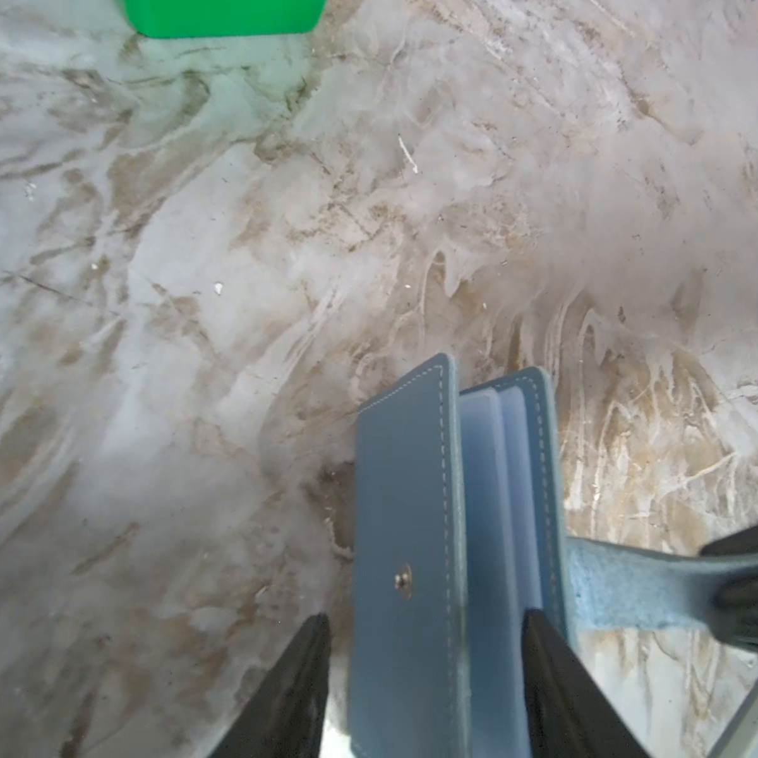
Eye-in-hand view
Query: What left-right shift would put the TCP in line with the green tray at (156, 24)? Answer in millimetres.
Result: left: 99
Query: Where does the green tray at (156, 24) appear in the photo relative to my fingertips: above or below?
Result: above
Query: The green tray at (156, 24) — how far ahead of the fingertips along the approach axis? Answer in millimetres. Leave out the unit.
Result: 136
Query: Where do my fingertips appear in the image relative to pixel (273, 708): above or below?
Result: above
